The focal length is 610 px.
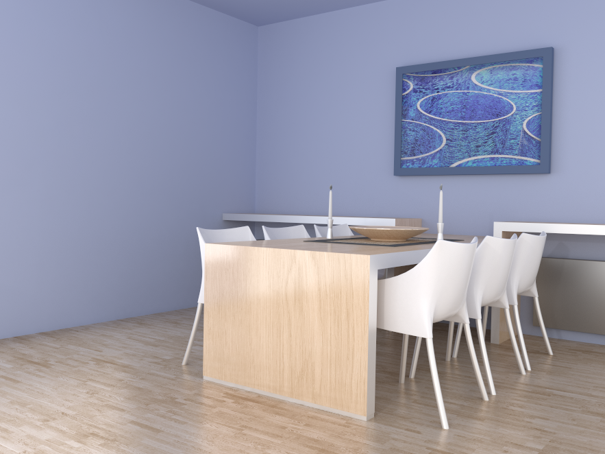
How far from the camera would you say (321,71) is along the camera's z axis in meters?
5.58

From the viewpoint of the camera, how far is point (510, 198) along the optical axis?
4.56m

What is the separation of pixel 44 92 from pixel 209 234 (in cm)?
172

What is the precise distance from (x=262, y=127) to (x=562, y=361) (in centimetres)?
354

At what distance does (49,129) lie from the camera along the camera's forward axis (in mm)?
4311

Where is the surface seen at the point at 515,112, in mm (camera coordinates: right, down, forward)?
(1578, -850, 4458)

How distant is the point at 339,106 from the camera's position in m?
5.47

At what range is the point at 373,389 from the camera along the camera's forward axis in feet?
8.74

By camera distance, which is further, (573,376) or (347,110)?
(347,110)

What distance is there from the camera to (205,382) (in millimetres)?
3172

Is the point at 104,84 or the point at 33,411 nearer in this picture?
the point at 33,411

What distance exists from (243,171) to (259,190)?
262 mm

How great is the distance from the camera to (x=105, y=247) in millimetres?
4712

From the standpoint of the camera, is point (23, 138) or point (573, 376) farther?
point (23, 138)

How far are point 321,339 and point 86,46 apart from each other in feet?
10.0

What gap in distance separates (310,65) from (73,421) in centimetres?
399

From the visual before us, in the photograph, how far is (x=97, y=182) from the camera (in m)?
4.64

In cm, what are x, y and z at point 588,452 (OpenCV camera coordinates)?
(109, 86, 232)

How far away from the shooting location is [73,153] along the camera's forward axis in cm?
447

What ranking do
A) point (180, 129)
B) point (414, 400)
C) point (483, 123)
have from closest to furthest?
1. point (414, 400)
2. point (483, 123)
3. point (180, 129)

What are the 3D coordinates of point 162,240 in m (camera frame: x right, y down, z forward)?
(-1.19, 0.11, 5.16)

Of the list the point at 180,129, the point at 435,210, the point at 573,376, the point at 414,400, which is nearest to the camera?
the point at 414,400

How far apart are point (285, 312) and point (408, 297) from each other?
60cm
